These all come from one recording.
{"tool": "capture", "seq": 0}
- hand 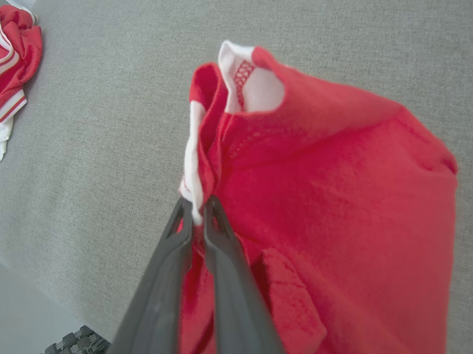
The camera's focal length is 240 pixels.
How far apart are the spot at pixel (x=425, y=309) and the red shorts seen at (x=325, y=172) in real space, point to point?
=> 9.3cm.
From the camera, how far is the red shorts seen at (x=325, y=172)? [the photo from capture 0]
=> 16.8cm.
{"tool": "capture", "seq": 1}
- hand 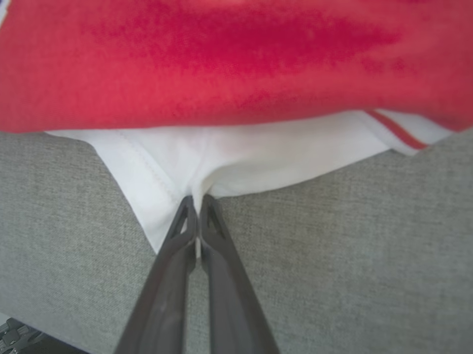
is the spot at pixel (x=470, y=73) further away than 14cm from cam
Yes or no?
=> No.
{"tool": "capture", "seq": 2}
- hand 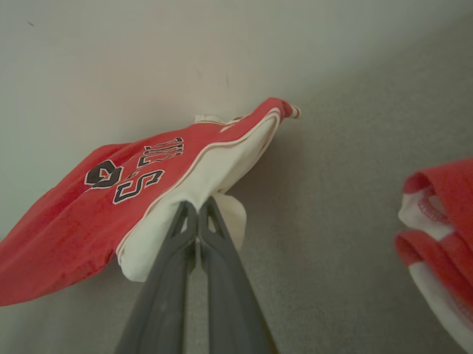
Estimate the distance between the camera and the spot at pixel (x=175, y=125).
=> 43.4cm.
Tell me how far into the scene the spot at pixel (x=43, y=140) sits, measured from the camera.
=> 45.1cm.
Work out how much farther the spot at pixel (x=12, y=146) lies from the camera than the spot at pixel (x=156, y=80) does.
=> 9.1cm.
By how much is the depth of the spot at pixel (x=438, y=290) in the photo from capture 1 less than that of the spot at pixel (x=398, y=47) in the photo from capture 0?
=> 9.9cm.
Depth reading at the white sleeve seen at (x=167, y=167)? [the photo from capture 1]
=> 9.4cm.
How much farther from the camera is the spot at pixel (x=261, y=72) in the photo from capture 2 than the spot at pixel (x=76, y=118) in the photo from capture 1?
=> 29.0cm.
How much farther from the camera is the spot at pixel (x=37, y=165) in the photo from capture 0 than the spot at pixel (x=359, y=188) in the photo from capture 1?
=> 16.5cm.
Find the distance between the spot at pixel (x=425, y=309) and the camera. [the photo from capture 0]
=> 14.1cm.
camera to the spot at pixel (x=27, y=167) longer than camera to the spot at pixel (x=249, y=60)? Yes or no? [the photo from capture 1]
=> Yes.
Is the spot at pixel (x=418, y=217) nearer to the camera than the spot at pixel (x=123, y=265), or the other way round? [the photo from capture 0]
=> The spot at pixel (x=418, y=217).
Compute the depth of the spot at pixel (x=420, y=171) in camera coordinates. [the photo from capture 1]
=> 8.4cm.
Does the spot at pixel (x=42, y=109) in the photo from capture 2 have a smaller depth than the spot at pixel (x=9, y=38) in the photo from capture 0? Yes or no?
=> No.
